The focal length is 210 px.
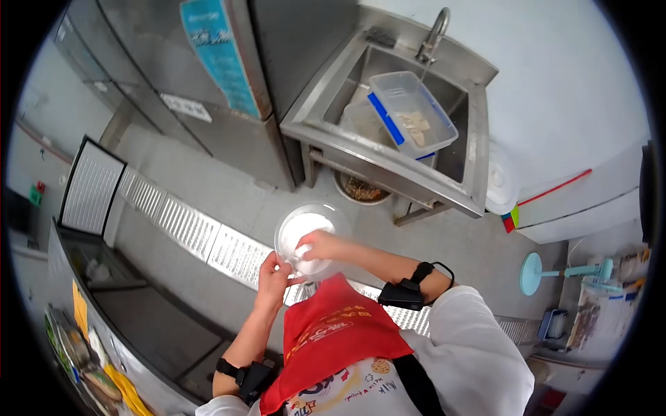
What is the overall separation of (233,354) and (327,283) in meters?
0.572

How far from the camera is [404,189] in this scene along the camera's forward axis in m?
0.862

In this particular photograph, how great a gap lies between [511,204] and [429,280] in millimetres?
1272

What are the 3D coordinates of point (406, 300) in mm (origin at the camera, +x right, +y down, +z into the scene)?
(116, 162, 288)

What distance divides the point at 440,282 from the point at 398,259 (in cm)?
8.7

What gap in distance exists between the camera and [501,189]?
1033mm

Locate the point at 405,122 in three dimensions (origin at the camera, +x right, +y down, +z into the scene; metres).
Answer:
(0.289, -0.290, 0.771)

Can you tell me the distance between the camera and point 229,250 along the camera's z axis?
4.175 feet

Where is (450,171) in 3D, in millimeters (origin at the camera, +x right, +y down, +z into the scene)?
(568, -118, 901)

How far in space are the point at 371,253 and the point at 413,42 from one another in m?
1.055

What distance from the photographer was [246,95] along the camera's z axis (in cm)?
43.3

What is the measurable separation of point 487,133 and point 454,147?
7.79 inches

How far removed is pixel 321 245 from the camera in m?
0.409

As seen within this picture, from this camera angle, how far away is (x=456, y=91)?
0.865m

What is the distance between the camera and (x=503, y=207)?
1.062 metres

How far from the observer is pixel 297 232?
471 millimetres

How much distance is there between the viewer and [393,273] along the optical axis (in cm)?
34.6

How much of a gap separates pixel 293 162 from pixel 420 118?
588 mm
